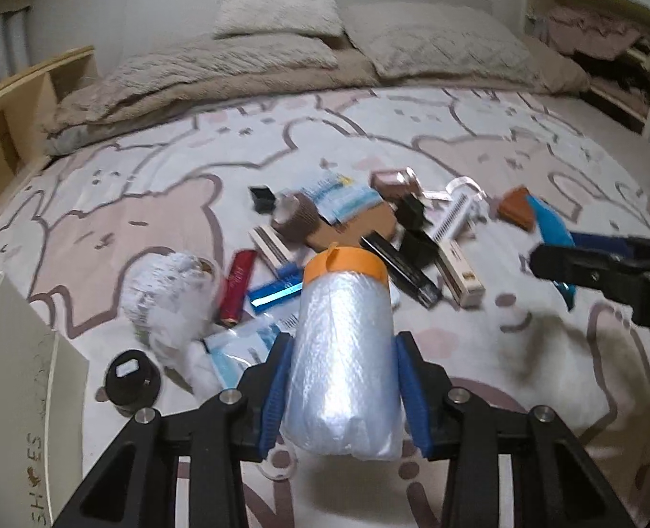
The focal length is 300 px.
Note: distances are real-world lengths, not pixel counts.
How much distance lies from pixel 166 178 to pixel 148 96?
1.184 ft

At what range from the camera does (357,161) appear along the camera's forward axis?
37.8 centimetres

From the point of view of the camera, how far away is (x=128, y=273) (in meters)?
0.270

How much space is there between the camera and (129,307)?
191 mm

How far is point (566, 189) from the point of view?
1.104 ft

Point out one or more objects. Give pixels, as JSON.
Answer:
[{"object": "plastic-film roll", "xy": [345, 358]}]

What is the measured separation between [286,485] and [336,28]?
996mm

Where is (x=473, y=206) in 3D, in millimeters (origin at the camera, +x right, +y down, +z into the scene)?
(157, -61, 280)

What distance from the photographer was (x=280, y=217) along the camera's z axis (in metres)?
0.271

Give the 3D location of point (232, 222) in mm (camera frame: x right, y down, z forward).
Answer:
(-104, -47, 316)

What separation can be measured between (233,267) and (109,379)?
0.491ft

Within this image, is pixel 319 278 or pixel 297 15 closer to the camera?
pixel 319 278

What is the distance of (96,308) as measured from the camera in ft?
0.769

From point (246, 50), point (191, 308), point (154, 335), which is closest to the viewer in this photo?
point (154, 335)

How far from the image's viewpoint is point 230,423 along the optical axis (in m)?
0.069

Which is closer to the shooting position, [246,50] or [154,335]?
[154,335]

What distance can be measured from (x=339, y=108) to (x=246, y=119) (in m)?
0.186

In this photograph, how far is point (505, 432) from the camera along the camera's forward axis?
2.34 inches
